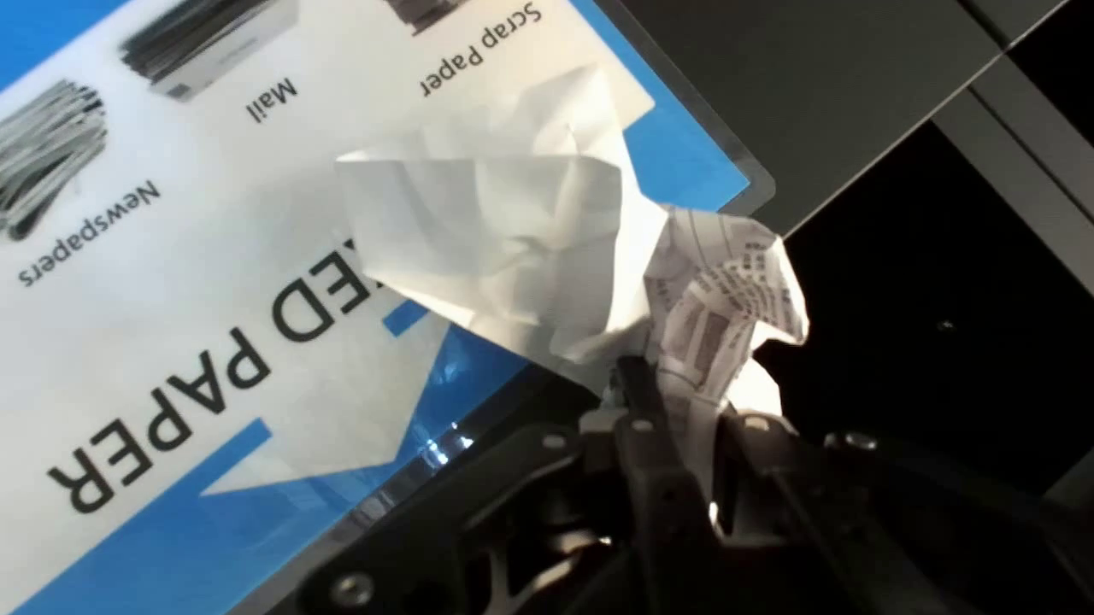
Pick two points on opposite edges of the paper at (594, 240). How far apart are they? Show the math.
Real span ~ 9.8 cm
Endpoints: (414, 131), (762, 342)
Span in pixels = sqrt((762 - 414)**2 + (342 - 131)**2) = 407 px
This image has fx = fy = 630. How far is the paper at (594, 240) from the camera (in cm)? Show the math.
Distance = focal length * real span / span in pixels = 630 * 9.8 / 407 = 15.2 cm
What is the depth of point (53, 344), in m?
0.189
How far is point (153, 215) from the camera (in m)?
0.194
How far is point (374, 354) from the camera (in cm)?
19.0
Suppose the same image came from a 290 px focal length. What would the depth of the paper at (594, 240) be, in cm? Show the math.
Distance = focal length * real span / span in pixels = 290 * 9.8 / 407 = 7.0 cm
